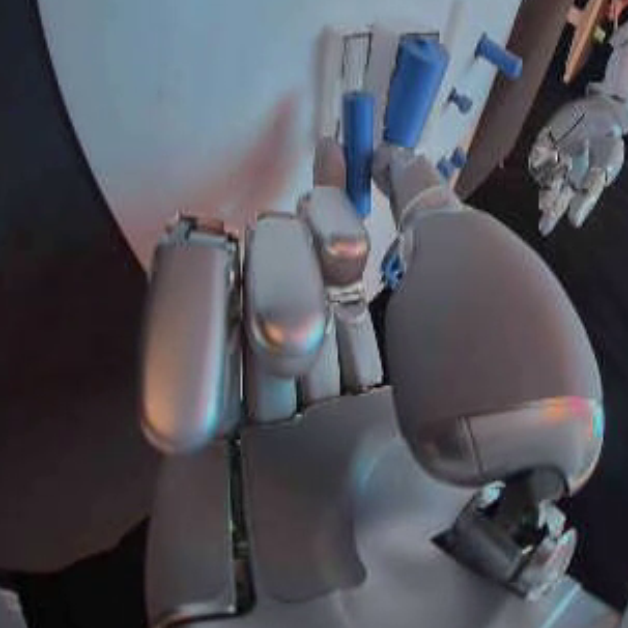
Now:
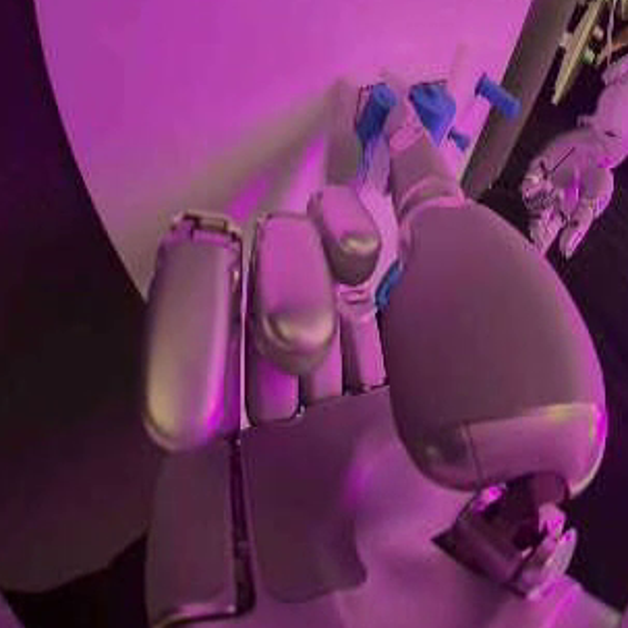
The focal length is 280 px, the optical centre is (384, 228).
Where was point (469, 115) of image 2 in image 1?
[469, 75]
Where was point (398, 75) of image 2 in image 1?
[387, 27]
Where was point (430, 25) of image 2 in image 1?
out of view
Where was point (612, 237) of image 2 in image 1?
[624, 217]
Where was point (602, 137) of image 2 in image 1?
[611, 103]
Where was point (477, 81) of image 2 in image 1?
[477, 42]
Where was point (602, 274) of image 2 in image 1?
[613, 255]
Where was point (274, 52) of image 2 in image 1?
out of view
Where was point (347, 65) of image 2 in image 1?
[335, 14]
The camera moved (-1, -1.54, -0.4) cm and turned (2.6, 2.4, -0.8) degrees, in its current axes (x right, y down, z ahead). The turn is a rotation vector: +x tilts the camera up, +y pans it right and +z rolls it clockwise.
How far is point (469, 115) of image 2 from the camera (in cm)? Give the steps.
In image 1: (469, 75)
Lens distortion: too large to triangulate
Depth by eye: about 29.3 cm
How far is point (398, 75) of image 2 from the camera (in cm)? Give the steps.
In image 1: (387, 27)
Lens distortion: too large to triangulate
Depth by eye: about 16.8 cm
